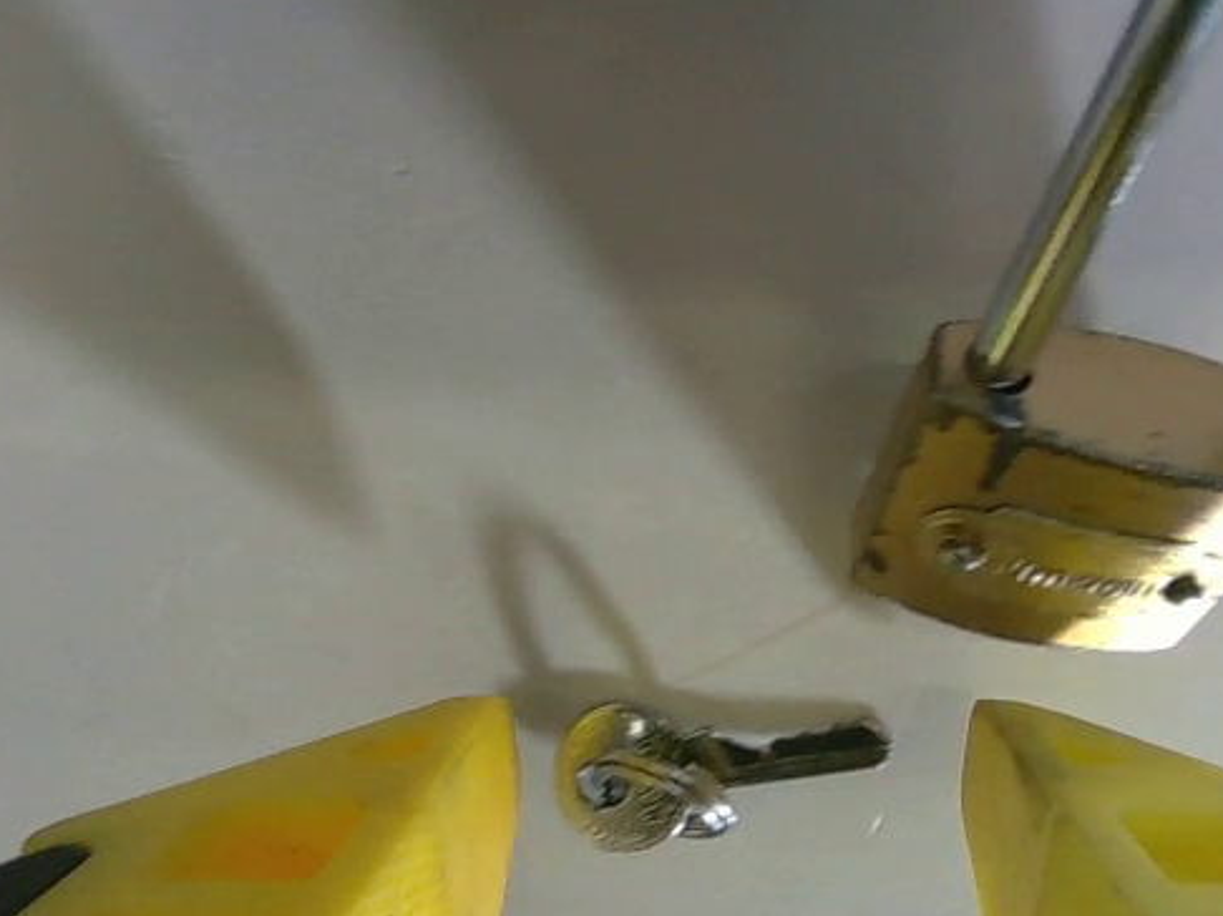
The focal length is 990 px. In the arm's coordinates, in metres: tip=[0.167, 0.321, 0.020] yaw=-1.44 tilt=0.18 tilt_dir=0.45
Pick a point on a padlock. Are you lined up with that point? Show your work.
Padlock: pixel (1098, 522)
Going straight down, the gripper lands at: (747, 706)
Offset right in the picture ~ 0.025 m
Offset up in the picture ~ 0.030 m
Picture right, in the arm's axes = (cos(yaw), sin(yaw)) = (cos(-1.44), sin(-1.44)) = (0.130, -0.991)
Picture up, in the arm's axes = (-sin(yaw), cos(yaw)) = (0.991, 0.130)
Move = offset right * picture right + offset up * picture up = 0.025 * (0.130, -0.991) + 0.030 * (0.991, 0.130) = (0.033, -0.021) m
New position = tip + move = (0.167, 0.321) + (0.033, -0.021) = (0.200, 0.300) m
Length of the move = sqrt(0.033**2 + (-0.021)**2) = 0.039 m
Lined up (within 0.02 m)? 0.039 >= 0.02, so no
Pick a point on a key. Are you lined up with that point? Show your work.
Key: pixel (688, 761)
Going straight down, the gripper lands at: (747, 706)
Offset right in the picture ~ -0.006 m
Offset up in the picture ~ -0.006 m
Picture right, in the arm's axes = (cos(yaw), sin(yaw)) = (cos(-1.44), sin(-1.44)) = (0.130, -0.991)
Picture up, in the arm's axes = (-sin(yaw), cos(yaw)) = (0.991, 0.130)
Move = offset right * picture right + offset up * picture up = -0.006 * (0.130, -0.991) + (-0.006) * (0.991, 0.130) = (-0.007, 0.005) m
New position = tip + move = (0.167, 0.321) + (-0.007, 0.005) = (0.160, 0.326) m
Length of the move = sqrt((-0.007)**2 + 0.005**2) = 0.009 m
Lined up (within 0.02 m)? 0.009 < 0.02, so yes
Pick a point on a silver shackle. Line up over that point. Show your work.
Silver shackle: pixel (1138, 119)
Going straight down, the gripper lands at: (747, 706)
Offset right in the picture ~ 0.022 m
Offset up in the picture ~ 0.059 m
Picture right, in the arm's axes = (cos(yaw), sin(yaw)) = (cos(-1.44), sin(-1.44)) = (0.130, -0.991)
Picture up, in the arm's axes = (-sin(yaw), cos(yaw)) = (0.991, 0.130)
Move = offset right * picture right + offset up * picture up = 0.022 * (0.130, -0.991) + 0.059 * (0.991, 0.130) = (0.061, -0.014) m
New position = tip + move = (0.167, 0.321) + (0.061, -0.014) = (0.228, 0.307) m
Length of the move = sqrt(0.061**2 + (-0.014)**2) = 0.063 m
Already lined up (within 0.02 m)? 0.063 >= 0.02, so no
